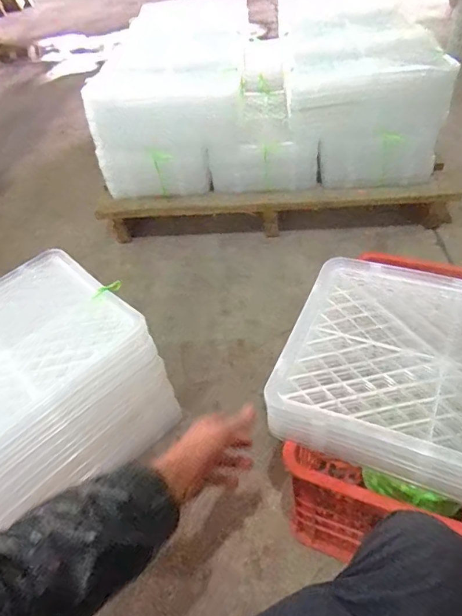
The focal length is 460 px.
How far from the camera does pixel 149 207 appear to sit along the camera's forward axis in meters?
1.370

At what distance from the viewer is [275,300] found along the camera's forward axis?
118.9 cm

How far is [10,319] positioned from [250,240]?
0.724m

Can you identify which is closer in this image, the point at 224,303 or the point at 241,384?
the point at 241,384

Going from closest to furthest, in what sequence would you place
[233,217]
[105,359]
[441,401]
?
[441,401] → [105,359] → [233,217]

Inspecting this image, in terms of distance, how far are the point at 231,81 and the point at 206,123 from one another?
0.128 m

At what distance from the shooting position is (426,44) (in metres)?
1.120

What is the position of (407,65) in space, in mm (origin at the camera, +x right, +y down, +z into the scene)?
(426, -584, 1098)

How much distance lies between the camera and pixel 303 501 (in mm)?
694

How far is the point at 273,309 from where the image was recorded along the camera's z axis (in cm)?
117.3

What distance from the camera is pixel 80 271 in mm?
879

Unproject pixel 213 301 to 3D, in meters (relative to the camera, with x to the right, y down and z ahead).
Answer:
(-0.045, -0.018, 1.232)

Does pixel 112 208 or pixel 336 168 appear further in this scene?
pixel 112 208

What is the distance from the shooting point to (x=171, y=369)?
110.2cm

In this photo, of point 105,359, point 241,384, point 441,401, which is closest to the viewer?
point 441,401

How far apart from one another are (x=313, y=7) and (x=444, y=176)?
0.660 meters

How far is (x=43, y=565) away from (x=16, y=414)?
1.229 feet

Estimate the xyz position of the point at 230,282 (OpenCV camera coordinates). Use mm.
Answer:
(0, -69, 1267)

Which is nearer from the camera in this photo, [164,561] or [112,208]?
[164,561]

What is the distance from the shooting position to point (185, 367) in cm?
110.0

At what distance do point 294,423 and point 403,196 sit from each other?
2.940 feet

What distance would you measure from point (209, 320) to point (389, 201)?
1.991 feet

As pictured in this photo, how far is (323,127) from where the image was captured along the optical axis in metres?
1.168
